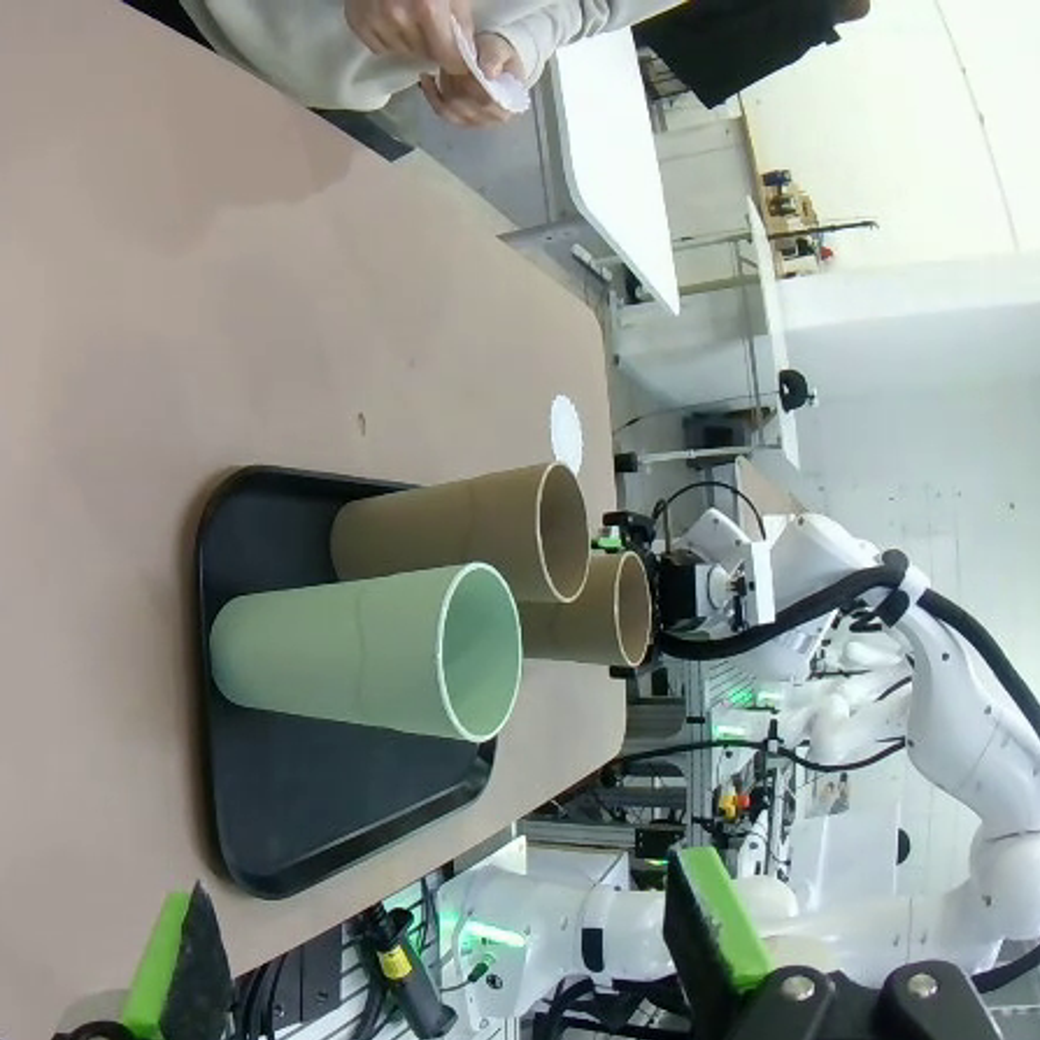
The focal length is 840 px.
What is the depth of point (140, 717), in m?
0.422
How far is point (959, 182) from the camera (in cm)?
356.2
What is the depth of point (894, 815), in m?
2.230
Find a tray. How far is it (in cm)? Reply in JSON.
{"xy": [310, 796], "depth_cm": 53.3}
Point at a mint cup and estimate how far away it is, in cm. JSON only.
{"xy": [408, 652], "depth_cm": 37.9}
